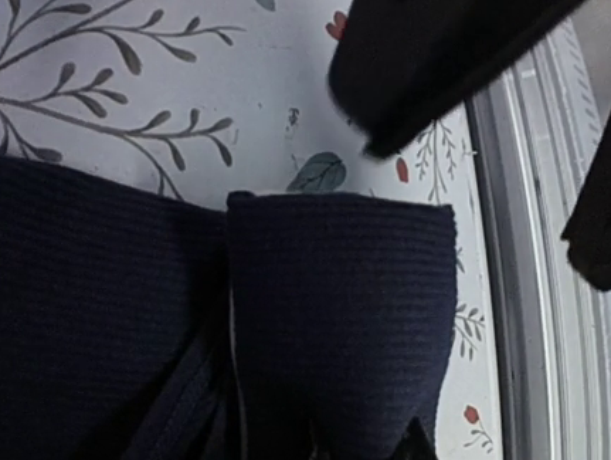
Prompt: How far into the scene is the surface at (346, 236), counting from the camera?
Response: About 8.4 centimeters.

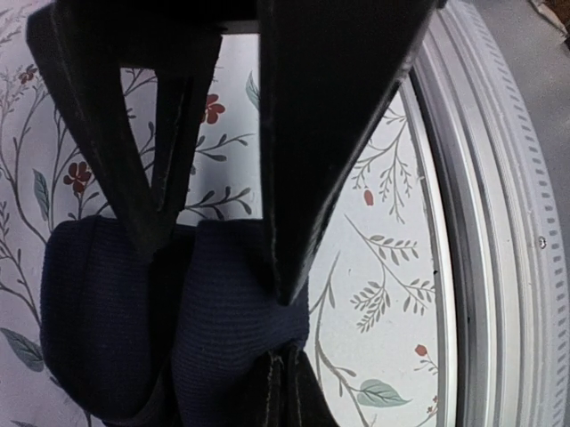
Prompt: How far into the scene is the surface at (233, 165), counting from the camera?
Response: About 14.2 centimeters.

